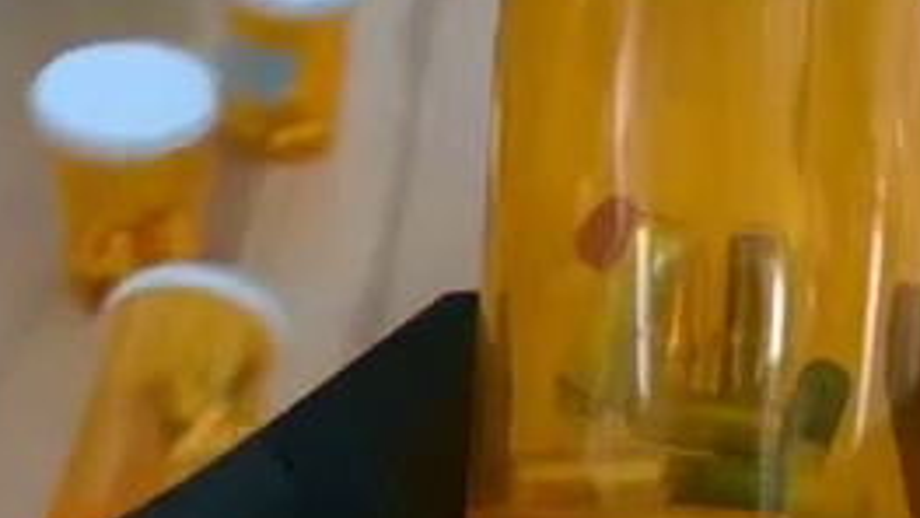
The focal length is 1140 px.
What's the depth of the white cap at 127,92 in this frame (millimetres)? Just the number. 295
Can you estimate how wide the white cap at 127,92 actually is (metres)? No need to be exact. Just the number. 0.04
